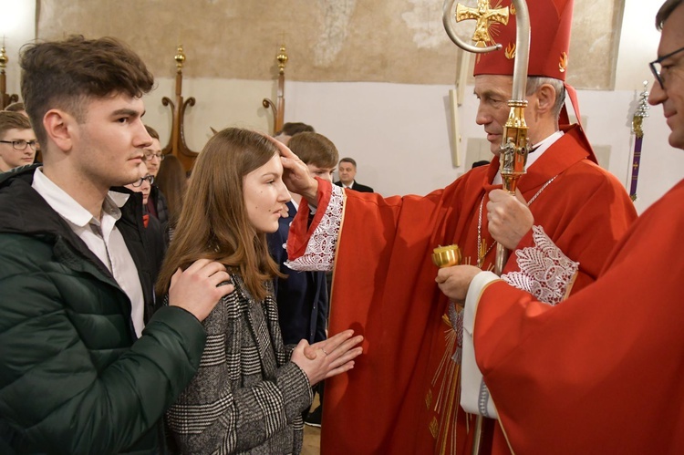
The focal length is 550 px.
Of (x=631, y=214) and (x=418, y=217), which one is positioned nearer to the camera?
(x=631, y=214)

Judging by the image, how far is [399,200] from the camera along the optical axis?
222 centimetres

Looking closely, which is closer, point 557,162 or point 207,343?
point 207,343

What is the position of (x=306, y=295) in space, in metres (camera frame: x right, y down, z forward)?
(-0.18, 0.36, 2.91)

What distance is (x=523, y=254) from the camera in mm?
1546

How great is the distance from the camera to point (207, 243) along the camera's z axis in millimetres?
1700

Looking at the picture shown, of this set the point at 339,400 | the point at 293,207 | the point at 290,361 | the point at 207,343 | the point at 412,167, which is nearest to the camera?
the point at 207,343

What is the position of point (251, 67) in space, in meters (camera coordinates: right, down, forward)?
(-1.16, -2.04, 7.07)

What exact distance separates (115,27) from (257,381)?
702cm

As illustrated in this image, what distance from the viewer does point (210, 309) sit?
1.37m

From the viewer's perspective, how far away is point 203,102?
7.23 m

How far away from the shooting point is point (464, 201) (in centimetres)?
211

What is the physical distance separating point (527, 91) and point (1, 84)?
7.73 m

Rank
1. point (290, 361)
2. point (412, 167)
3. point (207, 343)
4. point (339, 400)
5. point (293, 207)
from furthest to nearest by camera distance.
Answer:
point (412, 167) > point (293, 207) > point (339, 400) > point (290, 361) > point (207, 343)

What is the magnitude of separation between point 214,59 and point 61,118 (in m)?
6.18

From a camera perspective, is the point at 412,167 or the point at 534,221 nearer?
the point at 534,221

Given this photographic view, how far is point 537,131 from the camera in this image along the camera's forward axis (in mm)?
1919

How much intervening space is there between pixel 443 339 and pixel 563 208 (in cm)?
62

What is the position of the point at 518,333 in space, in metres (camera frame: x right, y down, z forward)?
(0.40, 0.24, 1.25)

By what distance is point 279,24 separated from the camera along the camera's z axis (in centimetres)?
696

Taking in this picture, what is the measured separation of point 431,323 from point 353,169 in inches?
181

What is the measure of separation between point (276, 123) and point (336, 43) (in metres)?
1.24

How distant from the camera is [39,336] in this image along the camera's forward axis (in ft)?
3.59
